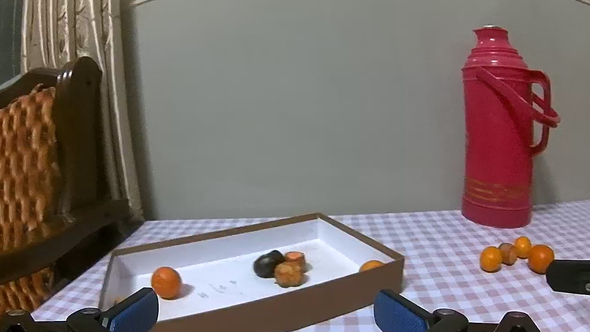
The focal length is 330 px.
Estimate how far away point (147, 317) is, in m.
0.124
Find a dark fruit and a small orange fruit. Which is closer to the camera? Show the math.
Dark fruit: at (263, 266), depth: about 41.3 cm
Small orange fruit: at (165, 282), depth: about 37.2 cm
Depths: 37.2 < 41.3
Answer: small orange fruit
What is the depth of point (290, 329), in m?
0.311
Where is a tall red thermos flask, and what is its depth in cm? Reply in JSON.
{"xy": [500, 99], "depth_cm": 43.1}
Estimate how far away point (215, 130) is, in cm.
69.6
